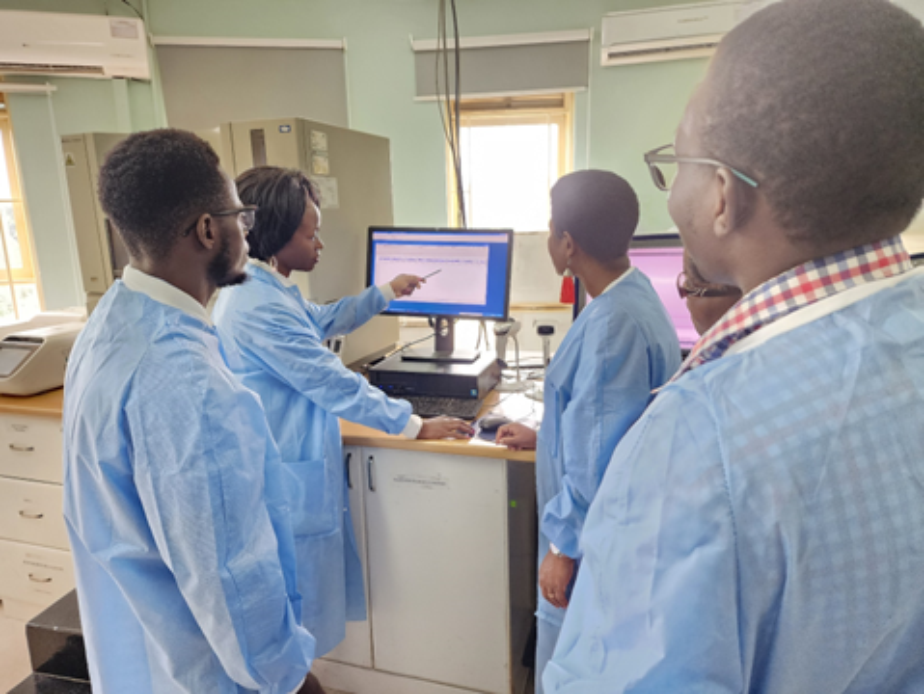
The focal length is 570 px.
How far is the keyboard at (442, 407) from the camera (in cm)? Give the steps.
Edge pixels: (402, 397), (482, 401)
Physical span ≈ 23.5 cm
Span in pixels = sqrt((482 - 402)^2 + (401 - 397)^2) = 80 px
Distance from the camera = focal length * physical span / span in pixels = 570 * 23.5 / 80 = 167.4 cm
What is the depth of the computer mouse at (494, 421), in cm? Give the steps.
Edge pixels: (480, 432), (506, 417)
Physical span ≈ 8.0 cm
Span in pixels = sqrt((506 - 480)^2 + (432 - 417)^2) = 30 px
Distance from the camera = focal length * physical span / span in pixels = 570 * 8.0 / 30 = 152.0 cm
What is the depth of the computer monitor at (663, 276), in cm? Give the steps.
Edge pixels: (663, 233), (684, 350)
Physical span ≈ 36.0 cm
Span in pixels = sqrt((684 - 663)^2 + (350 - 233)^2) = 119 px
Distance from the camera = focal length * physical span / span in pixels = 570 * 36.0 / 119 = 172.4 cm
